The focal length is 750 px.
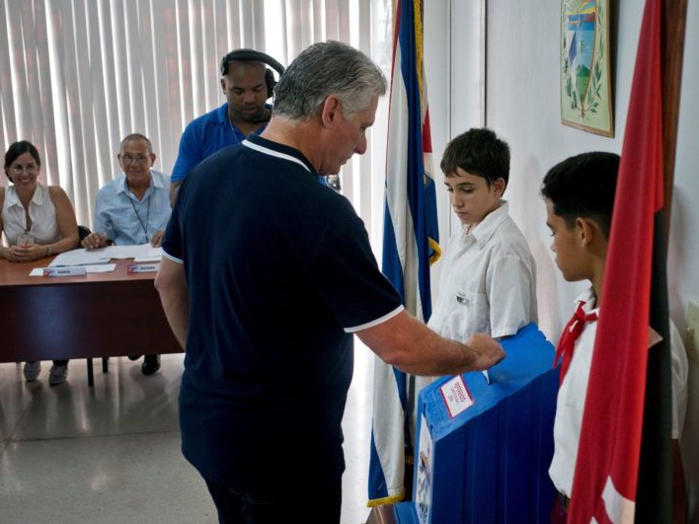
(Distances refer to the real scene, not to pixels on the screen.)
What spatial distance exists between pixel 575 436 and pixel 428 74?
3319 millimetres

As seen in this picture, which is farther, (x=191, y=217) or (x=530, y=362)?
(x=530, y=362)

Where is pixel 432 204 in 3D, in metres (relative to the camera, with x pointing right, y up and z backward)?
(0.29, 0.20, -2.63)

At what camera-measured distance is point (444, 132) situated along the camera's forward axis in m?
4.37

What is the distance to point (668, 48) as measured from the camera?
1.33 meters

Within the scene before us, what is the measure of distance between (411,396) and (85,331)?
1727mm

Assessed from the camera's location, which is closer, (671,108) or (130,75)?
(671,108)

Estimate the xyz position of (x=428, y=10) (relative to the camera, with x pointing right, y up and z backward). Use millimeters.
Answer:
(457, 1447, -4315)

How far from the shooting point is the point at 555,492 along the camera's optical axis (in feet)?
5.86

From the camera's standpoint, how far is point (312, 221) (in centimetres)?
136

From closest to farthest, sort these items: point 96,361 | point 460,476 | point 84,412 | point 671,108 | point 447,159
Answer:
1. point 671,108
2. point 460,476
3. point 447,159
4. point 84,412
5. point 96,361

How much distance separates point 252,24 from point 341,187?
4.10ft

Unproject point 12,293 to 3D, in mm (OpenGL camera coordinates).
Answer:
(-1537, -144, -3430)

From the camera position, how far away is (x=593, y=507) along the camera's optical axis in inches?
47.1

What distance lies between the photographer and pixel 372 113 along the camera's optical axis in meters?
1.51

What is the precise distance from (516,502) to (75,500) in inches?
74.5

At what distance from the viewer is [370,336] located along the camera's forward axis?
141 centimetres

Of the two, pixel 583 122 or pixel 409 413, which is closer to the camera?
pixel 583 122

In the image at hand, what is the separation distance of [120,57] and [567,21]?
375 cm

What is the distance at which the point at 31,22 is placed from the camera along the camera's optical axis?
16.3ft

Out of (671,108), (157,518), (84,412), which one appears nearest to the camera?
(671,108)

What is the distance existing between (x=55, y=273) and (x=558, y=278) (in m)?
2.40

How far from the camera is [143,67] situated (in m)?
5.12
